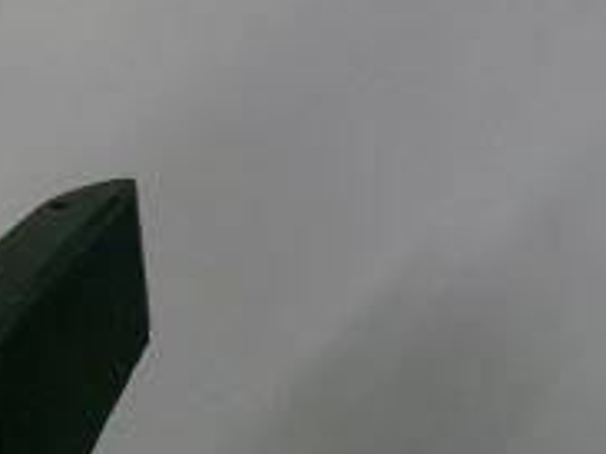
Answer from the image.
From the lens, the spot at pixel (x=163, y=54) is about 0.191 m away.
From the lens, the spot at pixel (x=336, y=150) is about 0.167 m away.
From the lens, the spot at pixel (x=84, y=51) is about 0.199 m away.
